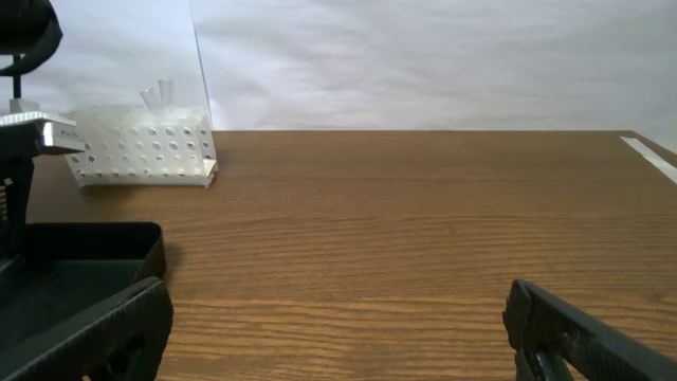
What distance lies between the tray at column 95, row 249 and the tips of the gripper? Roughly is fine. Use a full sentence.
From the fingertips, the distance to the tray at column 95, row 249 comes to 13 in.
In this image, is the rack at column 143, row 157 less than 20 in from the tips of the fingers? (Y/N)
Y.
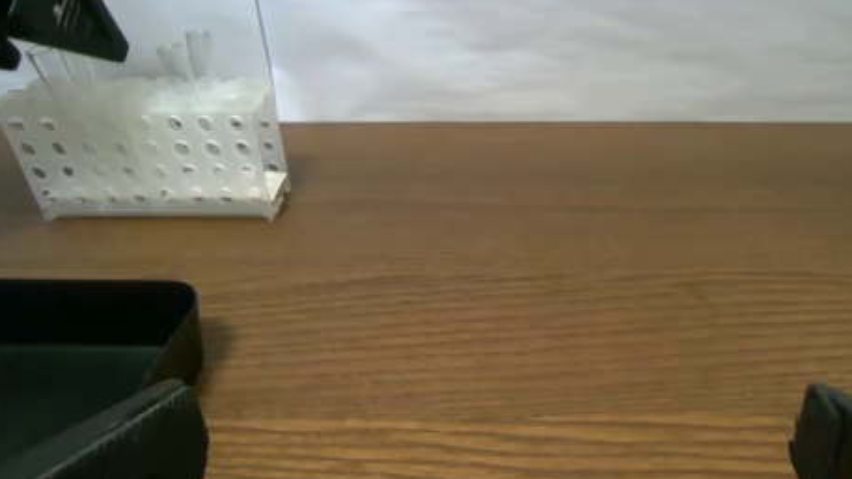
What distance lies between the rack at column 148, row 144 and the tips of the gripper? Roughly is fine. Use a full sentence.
From the fingertips, the distance to the rack at column 148, row 144 comes to 17 in.
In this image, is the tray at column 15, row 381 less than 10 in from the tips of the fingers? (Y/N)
N.
